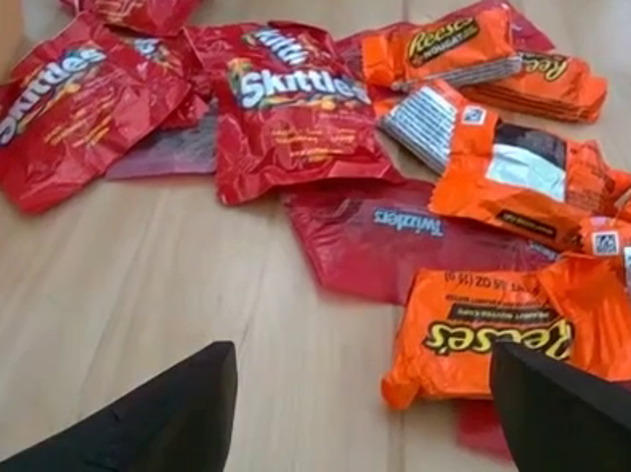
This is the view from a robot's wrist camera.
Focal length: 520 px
In standard image coordinates, where y grows downward, which of the red candy packet at pixel (373, 236) or the orange packet at pixel (559, 309) has the smaller y value? -> the red candy packet
For an arm entering from the right edge of the camera's view, which of the red candy packet at pixel (373, 236) or the orange packet at pixel (559, 309) is first in line? -> the orange packet
Which side of the orange packet at pixel (559, 309), left or right in the camera view, faces away from the red candy packet at pixel (373, 236)? -> right
If the robot collected items in top-down order as shown in the photo, which of the orange packet at pixel (559, 309) or the red candy packet at pixel (373, 236) would be collected later? -> the orange packet
